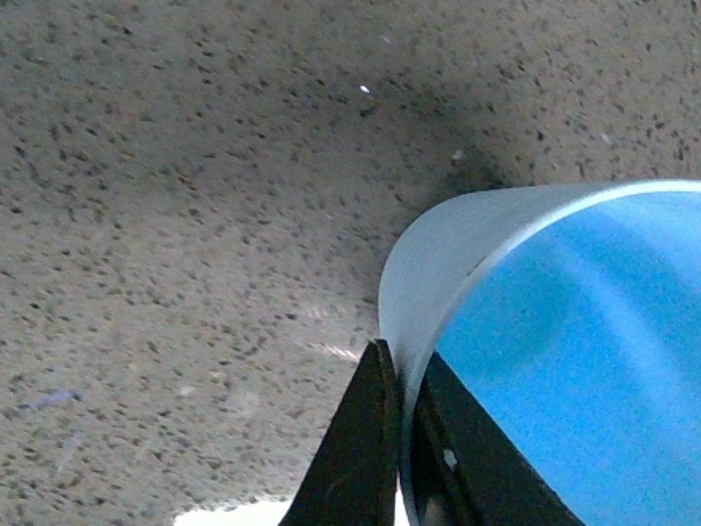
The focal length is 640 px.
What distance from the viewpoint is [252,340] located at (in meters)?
0.172

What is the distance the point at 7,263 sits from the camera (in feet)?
0.507

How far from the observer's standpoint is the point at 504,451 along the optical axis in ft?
0.249

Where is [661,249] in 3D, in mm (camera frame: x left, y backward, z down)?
(-65, -133, -3)

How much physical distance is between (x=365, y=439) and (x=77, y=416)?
11.2 cm

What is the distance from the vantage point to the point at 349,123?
0.568ft

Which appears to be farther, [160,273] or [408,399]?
[160,273]

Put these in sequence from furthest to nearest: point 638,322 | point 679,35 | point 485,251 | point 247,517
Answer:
point 679,35, point 247,517, point 638,322, point 485,251

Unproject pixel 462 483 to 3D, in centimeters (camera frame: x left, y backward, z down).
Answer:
(-1.2, -7.1, 2.4)

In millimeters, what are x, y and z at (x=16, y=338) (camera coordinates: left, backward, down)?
(83, -157, 19)

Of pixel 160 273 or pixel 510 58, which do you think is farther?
pixel 510 58

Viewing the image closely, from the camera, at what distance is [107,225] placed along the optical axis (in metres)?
0.160

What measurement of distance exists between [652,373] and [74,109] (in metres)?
0.150

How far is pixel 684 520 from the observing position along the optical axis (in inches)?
4.62

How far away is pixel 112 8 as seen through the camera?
6.11 inches

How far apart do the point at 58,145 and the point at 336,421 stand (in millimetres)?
114

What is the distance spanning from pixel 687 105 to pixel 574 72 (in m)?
0.041

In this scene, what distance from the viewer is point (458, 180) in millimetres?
183

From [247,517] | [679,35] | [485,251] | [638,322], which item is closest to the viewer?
[485,251]

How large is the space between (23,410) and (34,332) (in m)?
0.020

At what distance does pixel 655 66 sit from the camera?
19.5cm

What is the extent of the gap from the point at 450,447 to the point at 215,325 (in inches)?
4.09

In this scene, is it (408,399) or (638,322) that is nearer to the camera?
(408,399)
